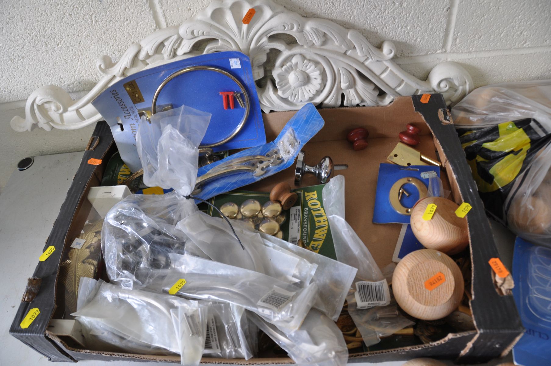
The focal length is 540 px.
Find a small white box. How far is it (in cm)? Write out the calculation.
Pixel: (106, 197)
Edges: (90, 202), (129, 189)
Apparent size = sqrt((129 - 90)^2 + (202 - 189)^2) = 41 px
Physical size: about 5.3 cm
Depth = focal length * physical size / apparent size = 540 * 5.3 / 41 = 69.8 cm
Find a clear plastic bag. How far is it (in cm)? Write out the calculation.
Pixel: (367, 274)
Edges: (332, 178), (383, 335)
Apparent size = sqrt((383 - 332)^2 + (335 - 178)^2) = 165 px
Physical size: about 18.8 cm
Depth = focal length * physical size / apparent size = 540 * 18.8 / 165 = 61.5 cm
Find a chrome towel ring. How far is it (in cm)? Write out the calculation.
Pixel: (237, 96)
Edges: (164, 80), (248, 115)
Apparent size = sqrt((248 - 164)^2 + (115 - 80)^2) = 91 px
Physical size: about 12.0 cm
Depth = focal length * physical size / apparent size = 540 * 12.0 / 91 = 71.2 cm
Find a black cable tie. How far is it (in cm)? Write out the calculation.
Pixel: (220, 214)
Edges: (185, 195), (244, 247)
Apparent size = sqrt((244 - 185)^2 + (247 - 195)^2) = 79 px
Physical size: about 9.7 cm
Depth = focal length * physical size / apparent size = 540 * 9.7 / 79 = 66.3 cm
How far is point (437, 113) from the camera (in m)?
0.693
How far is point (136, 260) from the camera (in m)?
0.629
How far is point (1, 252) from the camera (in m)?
0.754
